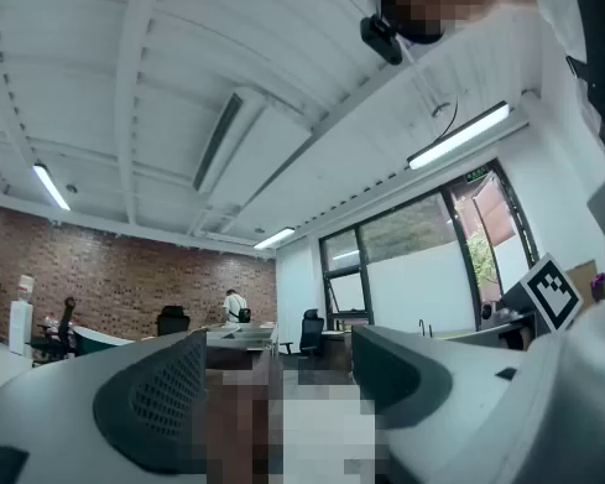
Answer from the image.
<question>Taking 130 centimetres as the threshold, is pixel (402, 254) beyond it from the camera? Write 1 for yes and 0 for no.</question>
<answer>1</answer>
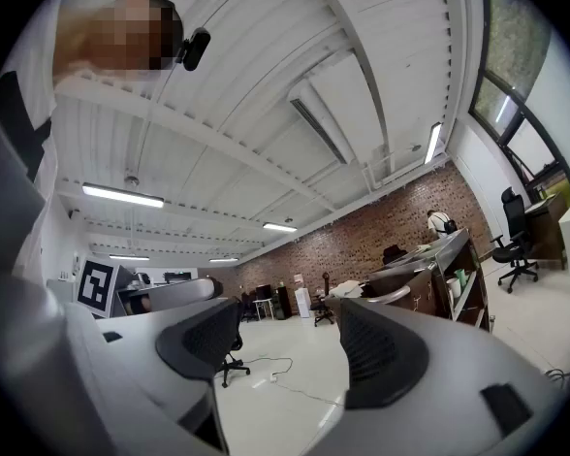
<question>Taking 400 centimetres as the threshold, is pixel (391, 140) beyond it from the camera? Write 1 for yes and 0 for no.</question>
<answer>0</answer>
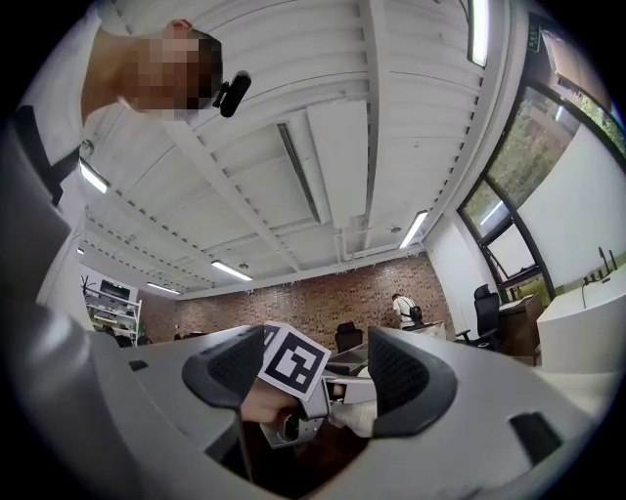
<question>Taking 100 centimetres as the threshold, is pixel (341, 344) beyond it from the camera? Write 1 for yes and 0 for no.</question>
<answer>1</answer>
